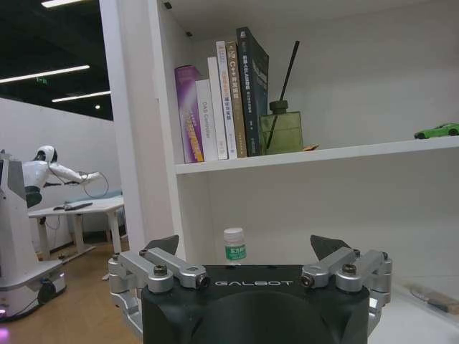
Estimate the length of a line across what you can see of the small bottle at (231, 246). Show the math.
Actual size ≈ 3.8 cm
Opposite edges: (225, 247), (244, 245)
Size in the image = √((244 − 225)² + (247 − 245)²) = 19 px
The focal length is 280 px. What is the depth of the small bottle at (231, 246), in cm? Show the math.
Distance = focal length × actual size ÷ size in the image = 280 × 3.8 ÷ 19 = 56.0 cm
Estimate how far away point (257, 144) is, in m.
0.57
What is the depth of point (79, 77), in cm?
657.1
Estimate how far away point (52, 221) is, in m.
3.87
